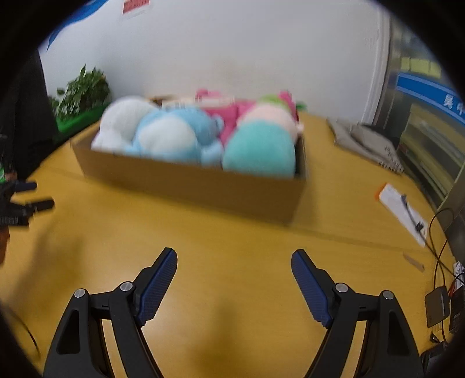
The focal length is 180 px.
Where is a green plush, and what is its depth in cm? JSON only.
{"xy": [260, 149], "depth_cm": 18.4}
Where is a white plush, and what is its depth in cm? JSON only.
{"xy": [121, 117], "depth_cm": 25.7}
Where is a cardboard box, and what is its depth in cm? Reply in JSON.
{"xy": [265, 198], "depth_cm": 21.4}
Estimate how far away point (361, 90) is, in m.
0.622
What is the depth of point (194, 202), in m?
0.256
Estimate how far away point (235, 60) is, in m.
0.698
